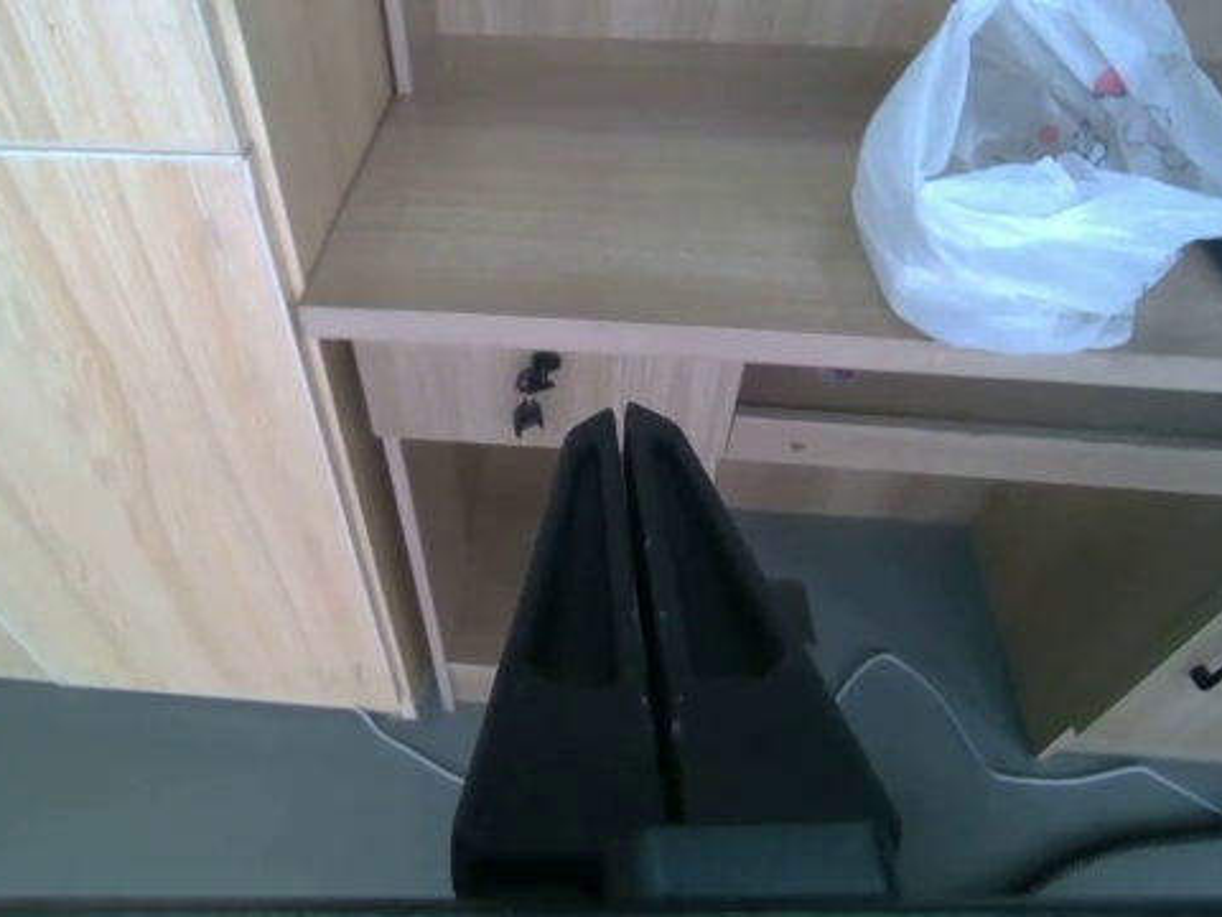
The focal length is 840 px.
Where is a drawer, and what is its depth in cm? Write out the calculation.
Location: (444, 396)
Opposite edges: (365, 385), (730, 411)
Span in pixels = √((730 − 365)² + (411 − 385)²) = 366 px
True span ≈ 26.7 cm
Distance = focal length × true span / span in pixels = 840 × 26.7 / 366 = 61.3 cm
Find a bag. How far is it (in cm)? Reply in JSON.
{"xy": [1073, 174], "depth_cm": 48.6}
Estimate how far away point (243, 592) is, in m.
0.792
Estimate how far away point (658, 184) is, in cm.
63.8
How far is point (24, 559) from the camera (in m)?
0.773
